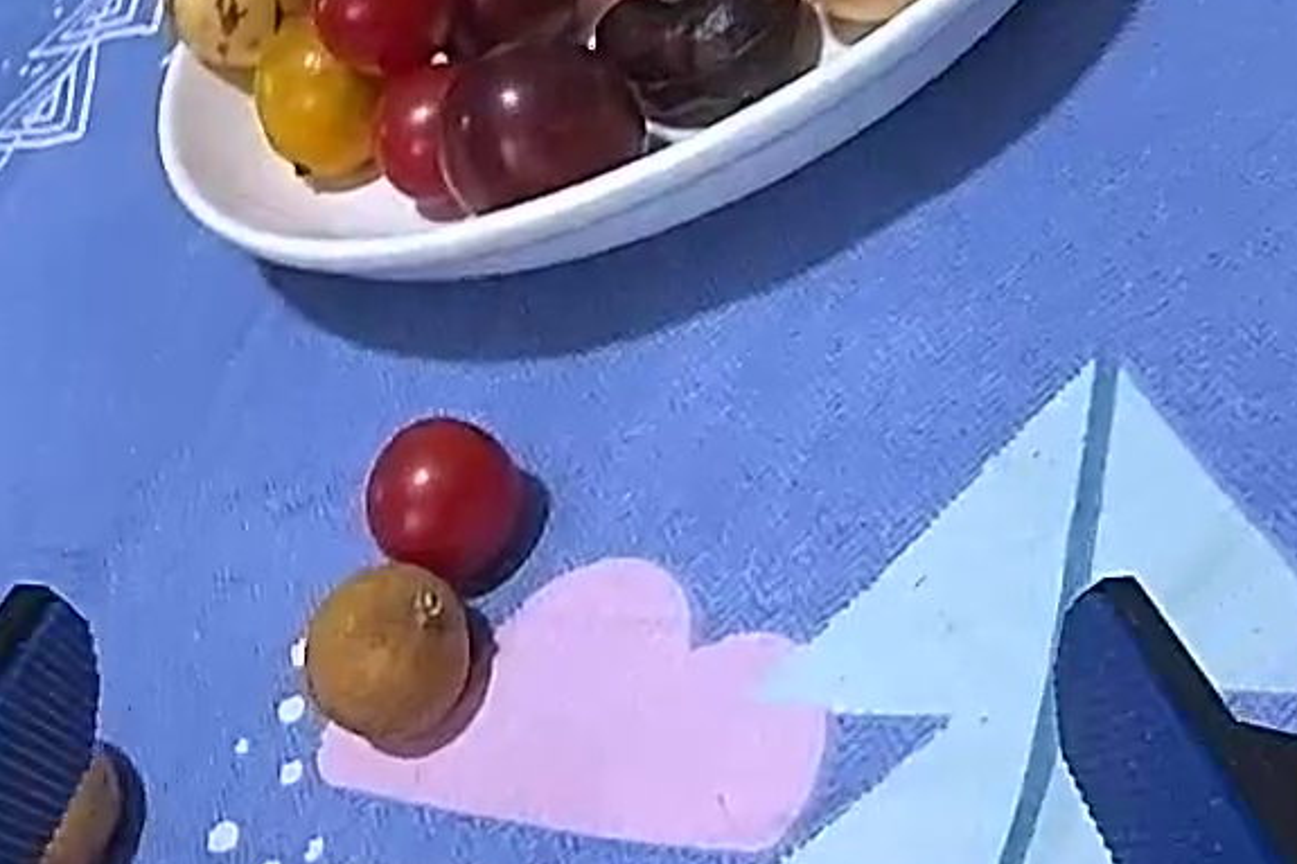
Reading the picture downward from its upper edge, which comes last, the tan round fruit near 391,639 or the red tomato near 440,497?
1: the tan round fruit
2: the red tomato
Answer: 1
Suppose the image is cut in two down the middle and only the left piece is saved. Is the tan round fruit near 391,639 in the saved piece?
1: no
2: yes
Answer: 2
